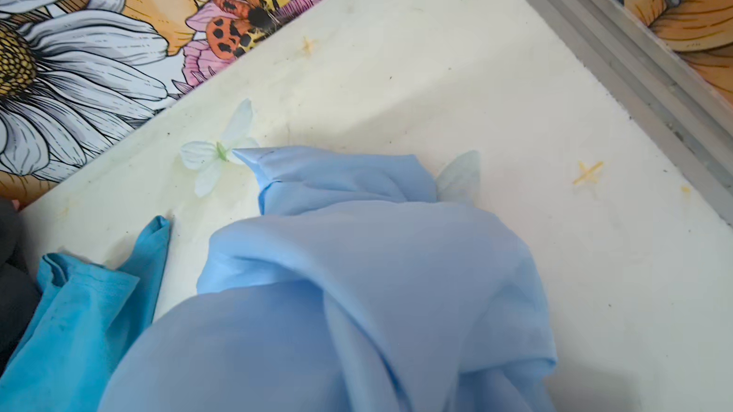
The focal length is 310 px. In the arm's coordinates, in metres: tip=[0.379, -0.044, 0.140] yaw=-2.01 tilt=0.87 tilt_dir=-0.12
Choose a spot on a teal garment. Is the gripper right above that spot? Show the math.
Teal garment: at (97, 304)
Going straight down, the gripper lands at: (454, 352)
Gap right in the picture ~ -0.302 m
Gap up in the picture ~ 0.035 m
Picture right, in the arm's axes = (cos(yaw), sin(yaw)) = (cos(-2.01), sin(-2.01)) = (-0.425, -0.905)
Picture up, in the arm's axes = (-sin(yaw), cos(yaw)) = (0.905, -0.425)
Move = gap right * picture right + gap up * picture up = -0.302 * (-0.425, -0.905) + 0.035 * (0.905, -0.425) = (0.160, 0.258) m
Goal = tip + move = (0.379, -0.044) + (0.160, 0.258) = (0.539, 0.214) m
Length of the move = sqrt(0.160**2 + 0.258**2) = 0.304 m
Lined up (within 0.02 m)? 0.304 >= 0.02, so no
